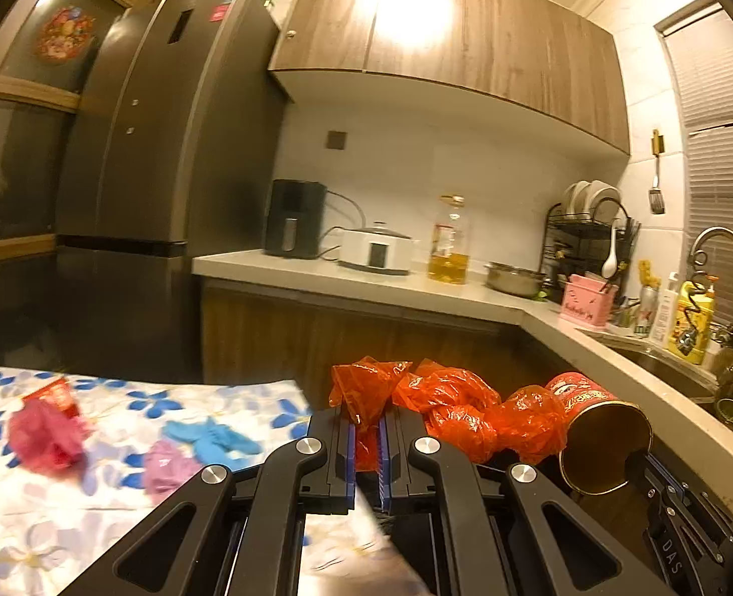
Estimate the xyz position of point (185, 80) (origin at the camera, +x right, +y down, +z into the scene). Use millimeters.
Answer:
(-511, -626, 604)

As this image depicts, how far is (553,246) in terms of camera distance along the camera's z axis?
1.212 meters

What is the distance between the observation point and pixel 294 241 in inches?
42.76

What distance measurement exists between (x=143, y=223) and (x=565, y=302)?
123.4 centimetres

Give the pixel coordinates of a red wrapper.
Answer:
(55,399)

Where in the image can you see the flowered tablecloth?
(43, 509)

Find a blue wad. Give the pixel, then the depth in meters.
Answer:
[218,437], 0.318 meters

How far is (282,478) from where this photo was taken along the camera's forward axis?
6.4cm

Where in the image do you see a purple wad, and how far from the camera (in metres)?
(168, 464), 0.226 metres

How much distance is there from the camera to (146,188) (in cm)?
66.9

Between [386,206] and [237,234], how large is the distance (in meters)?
0.630

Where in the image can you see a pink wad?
(48,439)

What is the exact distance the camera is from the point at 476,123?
1178 millimetres

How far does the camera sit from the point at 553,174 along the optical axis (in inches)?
48.16

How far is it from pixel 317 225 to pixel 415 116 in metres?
0.687

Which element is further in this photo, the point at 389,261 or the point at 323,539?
the point at 389,261

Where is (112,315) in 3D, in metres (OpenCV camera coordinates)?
(-0.816, 0.045, 0.749)

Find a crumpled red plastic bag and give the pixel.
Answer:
[449,409]

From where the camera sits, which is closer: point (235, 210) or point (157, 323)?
point (157, 323)

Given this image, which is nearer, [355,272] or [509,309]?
[509,309]

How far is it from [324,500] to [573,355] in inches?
24.18

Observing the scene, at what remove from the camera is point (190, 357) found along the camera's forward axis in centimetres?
84.7

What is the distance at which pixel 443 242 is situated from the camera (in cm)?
111.4
